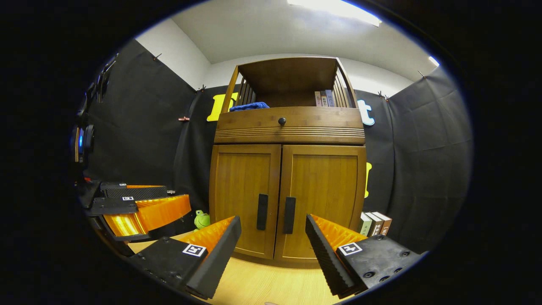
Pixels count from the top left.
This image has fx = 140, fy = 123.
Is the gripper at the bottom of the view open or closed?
The gripper is open.
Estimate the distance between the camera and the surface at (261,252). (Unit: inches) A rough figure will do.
about 16 in
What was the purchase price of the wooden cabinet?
The photo cannot show its price.
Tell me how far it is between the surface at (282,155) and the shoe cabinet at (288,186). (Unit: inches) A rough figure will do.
about 4 in
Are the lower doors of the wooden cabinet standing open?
No, both lower doors of the cabinet are shut.
